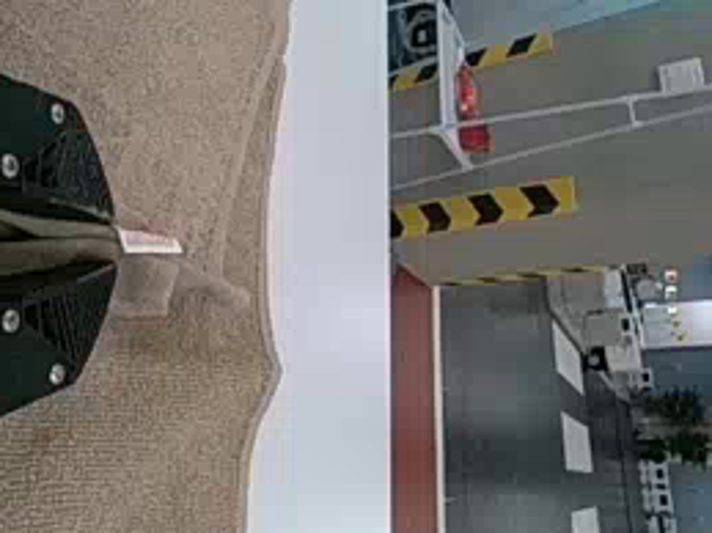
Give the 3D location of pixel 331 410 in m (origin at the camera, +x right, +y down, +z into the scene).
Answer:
(-0.016, 0.088, 0.368)

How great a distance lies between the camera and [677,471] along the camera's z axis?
12.185m

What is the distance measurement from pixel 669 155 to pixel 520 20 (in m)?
0.785

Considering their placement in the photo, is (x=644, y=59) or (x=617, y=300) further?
(x=617, y=300)

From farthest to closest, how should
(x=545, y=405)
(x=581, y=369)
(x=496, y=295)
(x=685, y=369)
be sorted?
(x=685, y=369)
(x=581, y=369)
(x=545, y=405)
(x=496, y=295)

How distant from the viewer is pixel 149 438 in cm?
22.3

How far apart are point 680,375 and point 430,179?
1198.0 centimetres

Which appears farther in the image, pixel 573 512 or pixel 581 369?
pixel 581 369

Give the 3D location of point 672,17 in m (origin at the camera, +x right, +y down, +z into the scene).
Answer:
(1.068, -0.845, 2.045)

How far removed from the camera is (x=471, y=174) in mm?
2181

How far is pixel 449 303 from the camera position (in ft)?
10.916

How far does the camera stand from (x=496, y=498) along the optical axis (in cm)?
358.2

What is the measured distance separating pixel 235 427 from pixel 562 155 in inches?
78.90

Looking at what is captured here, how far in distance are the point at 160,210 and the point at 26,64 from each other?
2.94 inches

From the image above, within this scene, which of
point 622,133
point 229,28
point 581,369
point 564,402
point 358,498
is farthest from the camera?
point 581,369

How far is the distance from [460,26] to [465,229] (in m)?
0.843

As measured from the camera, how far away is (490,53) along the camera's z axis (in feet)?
7.620

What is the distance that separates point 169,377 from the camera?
0.773ft

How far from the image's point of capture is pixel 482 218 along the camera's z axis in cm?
217.7

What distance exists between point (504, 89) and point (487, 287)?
83.29 inches

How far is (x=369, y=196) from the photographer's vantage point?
0.458 meters

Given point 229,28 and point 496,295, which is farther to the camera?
point 496,295

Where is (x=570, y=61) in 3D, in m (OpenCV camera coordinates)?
(0.768, -0.739, 2.163)
